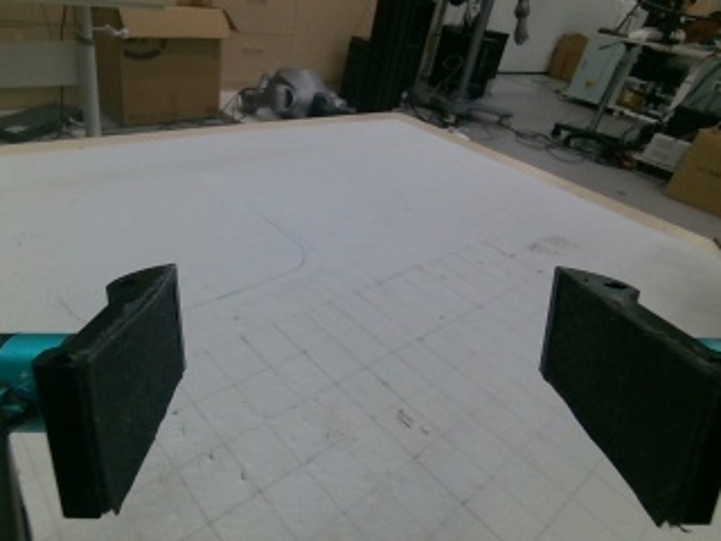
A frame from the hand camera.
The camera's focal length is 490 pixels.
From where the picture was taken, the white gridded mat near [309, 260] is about 31 centimetres away.
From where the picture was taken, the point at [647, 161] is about 316 centimetres away.
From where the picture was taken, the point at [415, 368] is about 24 centimetres away.
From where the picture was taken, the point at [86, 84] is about 168 centimetres away.
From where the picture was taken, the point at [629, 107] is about 396 centimetres away.
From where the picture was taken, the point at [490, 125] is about 350 centimetres away.
